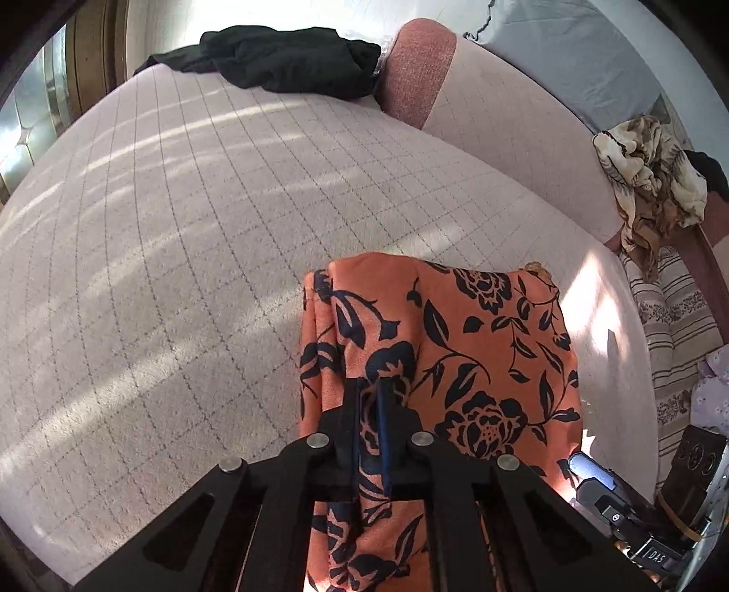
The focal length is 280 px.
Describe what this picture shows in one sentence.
A black gripper is held over a folded orange cloth with dark flowers, lying on a pale quilted surface with other fabrics and cushions around its edge.
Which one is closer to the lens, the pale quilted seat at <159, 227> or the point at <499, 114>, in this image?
The pale quilted seat at <159, 227>
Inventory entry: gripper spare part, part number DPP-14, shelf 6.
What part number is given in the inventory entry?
DPP-14
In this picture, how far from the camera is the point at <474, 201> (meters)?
0.346 m
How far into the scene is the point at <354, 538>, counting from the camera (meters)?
0.107 m
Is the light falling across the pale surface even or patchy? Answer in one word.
Patchy
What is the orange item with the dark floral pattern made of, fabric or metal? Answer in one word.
Fabric
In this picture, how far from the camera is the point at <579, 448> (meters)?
0.167 m
